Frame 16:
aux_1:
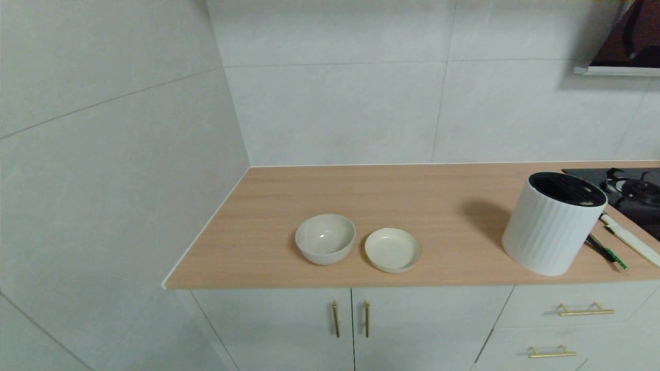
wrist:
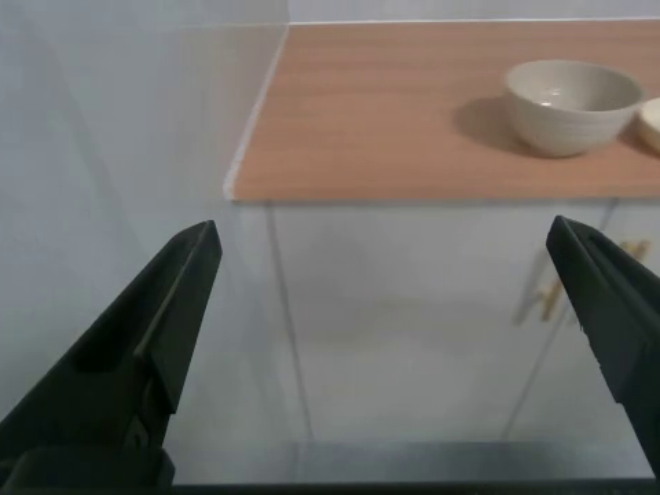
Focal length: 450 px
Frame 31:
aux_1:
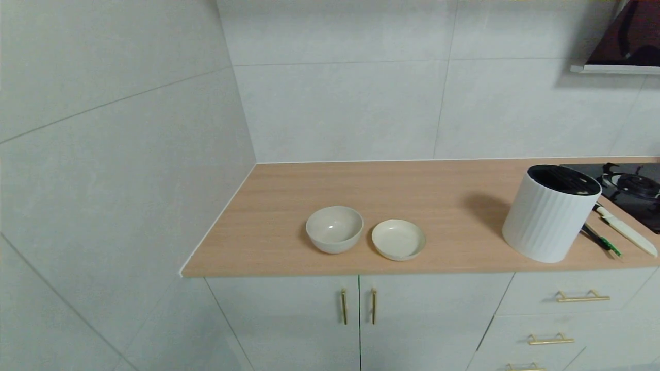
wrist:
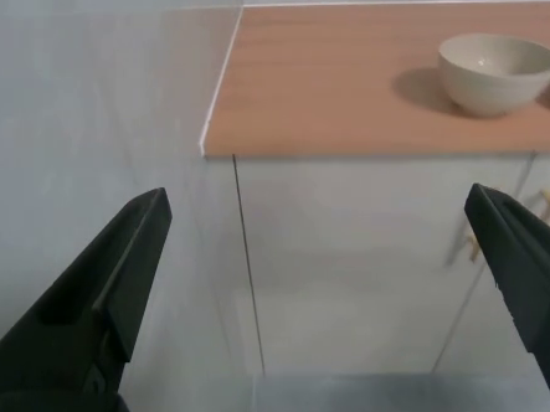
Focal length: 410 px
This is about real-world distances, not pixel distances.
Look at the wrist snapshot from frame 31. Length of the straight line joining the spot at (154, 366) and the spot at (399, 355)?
It's about 702mm.
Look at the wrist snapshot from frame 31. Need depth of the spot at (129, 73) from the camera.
275mm, roughly.
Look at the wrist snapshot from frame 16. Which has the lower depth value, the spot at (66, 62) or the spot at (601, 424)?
The spot at (66, 62) is in front.
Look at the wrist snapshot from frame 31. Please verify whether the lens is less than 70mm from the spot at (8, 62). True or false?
False
